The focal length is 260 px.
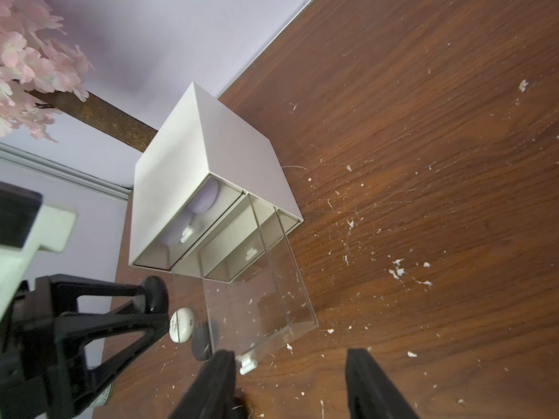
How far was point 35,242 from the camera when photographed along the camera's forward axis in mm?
169

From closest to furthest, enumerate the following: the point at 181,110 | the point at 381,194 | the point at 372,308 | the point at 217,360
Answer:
the point at 217,360 < the point at 372,308 < the point at 381,194 < the point at 181,110

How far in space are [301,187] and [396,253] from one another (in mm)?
153

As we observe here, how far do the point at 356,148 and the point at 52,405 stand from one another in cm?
34.4

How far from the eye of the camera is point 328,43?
0.425 m

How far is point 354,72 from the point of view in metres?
0.367

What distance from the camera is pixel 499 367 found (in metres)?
0.184

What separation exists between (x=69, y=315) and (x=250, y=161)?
0.228m

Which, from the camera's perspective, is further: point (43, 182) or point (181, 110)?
point (43, 182)

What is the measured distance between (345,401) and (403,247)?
0.478 ft

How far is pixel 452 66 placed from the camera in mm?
279

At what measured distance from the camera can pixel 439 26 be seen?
30.3cm

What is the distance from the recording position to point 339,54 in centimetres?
40.0

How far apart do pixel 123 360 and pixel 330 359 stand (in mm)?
187

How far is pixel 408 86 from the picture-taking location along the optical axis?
30.5 cm

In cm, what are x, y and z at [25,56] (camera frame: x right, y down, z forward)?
(-34.6, -19.3, 36.3)

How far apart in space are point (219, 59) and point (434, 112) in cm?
47.2

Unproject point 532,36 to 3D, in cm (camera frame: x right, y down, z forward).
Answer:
(22.6, -14.5, 23.8)

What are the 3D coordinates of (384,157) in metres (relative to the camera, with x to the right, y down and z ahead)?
(0.118, -0.054, 0.298)

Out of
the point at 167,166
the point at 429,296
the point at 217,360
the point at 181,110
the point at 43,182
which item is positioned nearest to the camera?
the point at 217,360

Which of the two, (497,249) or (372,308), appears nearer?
(497,249)

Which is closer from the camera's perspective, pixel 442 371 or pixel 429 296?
pixel 442 371

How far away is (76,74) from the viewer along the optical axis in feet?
1.415
